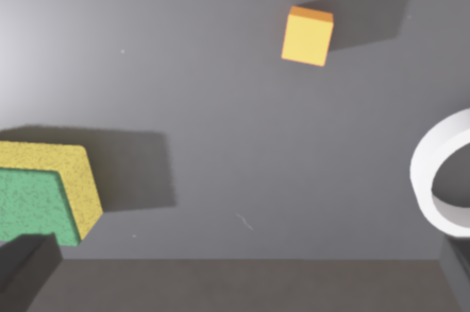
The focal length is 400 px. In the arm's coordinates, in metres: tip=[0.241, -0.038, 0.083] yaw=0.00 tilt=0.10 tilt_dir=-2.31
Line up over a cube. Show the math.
Cube: pixel (307, 35)
Where the gripper would land: (292, 55)
Offset right in the image ≈ 0.008 m
Offset up in the image ≈ 0.011 m
Image right, in the arm's axes = (cos(yaw), sin(yaw)) = (cos(0.00), sin(0.00)) = (1.000, 0.000)
Image up, in the arm's axes = (-sin(yaw), cos(yaw)) = (0.000, 1.000)
Move = offset right × image right + offset up × image up = 0.008 × (1.000, 0.000) + 0.011 × (0.000, 1.000) = (0.008, 0.011) m
New position = tip + move = (0.241, -0.038) + (0.008, 0.011) = (0.249, -0.027) m
Length of the move = √(0.008² + 0.011²) = 0.014 m
Lined up before the move (within 0.02 m)? 0.014 < 0.02, so yes
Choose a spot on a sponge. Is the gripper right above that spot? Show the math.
Sponge: pixel (12, 190)
Where the gripper would land: (292, 55)
Offset right in the image ≈ -0.193 m
Offset up in the image ≈ -0.096 m
Image right, in the arm's axes = (cos(yaw), sin(yaw)) = (cos(0.00), sin(0.00)) = (1.000, 0.000)
Image up, in the arm's axes = (-sin(yaw), cos(yaw)) = (0.000, 1.000)
Move = offset right × image right + offset up × image up = -0.193 × (1.000, 0.000) + (-0.096) × (0.000, 1.000) = (-0.193, -0.096) m
New position = tip + move = (0.241, -0.038) + (-0.193, -0.096) = (0.048, -0.134) m
Length of the move = √((-0.193)² + (-0.096)²) = 0.216 m
Lined up (within 0.02 m)? 0.216 ≥ 0.02, so no
